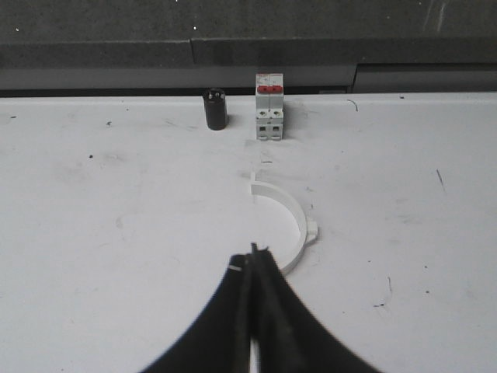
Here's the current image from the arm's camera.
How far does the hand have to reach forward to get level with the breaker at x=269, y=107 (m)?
The breaker at x=269, y=107: 0.390 metres.
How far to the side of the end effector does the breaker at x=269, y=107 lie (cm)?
2.4 centimetres to the right, more or less.
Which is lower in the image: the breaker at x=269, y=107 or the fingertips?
The fingertips are lower in the image.
